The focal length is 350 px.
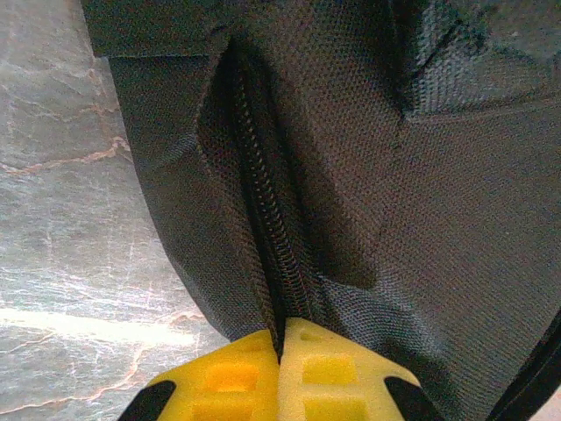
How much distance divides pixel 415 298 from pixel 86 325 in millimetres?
147

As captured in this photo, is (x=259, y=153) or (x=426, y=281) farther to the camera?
(x=426, y=281)

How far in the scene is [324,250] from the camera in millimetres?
107

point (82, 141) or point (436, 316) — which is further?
point (82, 141)

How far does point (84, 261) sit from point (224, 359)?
0.11m

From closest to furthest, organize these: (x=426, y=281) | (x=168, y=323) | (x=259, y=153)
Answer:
(x=259, y=153)
(x=426, y=281)
(x=168, y=323)

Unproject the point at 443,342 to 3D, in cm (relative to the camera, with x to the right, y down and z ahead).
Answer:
(6.2, 4.9, 12.7)

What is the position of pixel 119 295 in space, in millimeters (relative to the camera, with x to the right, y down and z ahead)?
(-76, 41, 167)

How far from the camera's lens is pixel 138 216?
0.16m

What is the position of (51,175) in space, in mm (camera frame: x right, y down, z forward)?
(-93, -15, 141)

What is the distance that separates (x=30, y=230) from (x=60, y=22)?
0.273ft

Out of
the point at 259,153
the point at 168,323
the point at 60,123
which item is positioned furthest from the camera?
the point at 168,323

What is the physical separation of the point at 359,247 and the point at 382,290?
0.02 metres

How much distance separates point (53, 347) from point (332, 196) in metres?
0.15

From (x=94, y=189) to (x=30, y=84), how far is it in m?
0.05

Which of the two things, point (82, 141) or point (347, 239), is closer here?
point (347, 239)

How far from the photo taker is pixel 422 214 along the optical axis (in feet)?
0.38

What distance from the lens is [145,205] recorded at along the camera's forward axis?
0.16 metres

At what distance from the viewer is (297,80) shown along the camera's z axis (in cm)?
8.7

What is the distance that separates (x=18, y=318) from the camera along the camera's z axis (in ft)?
0.48

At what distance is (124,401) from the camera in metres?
0.18

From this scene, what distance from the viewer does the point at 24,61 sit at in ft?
0.42

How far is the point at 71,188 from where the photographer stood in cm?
14.6
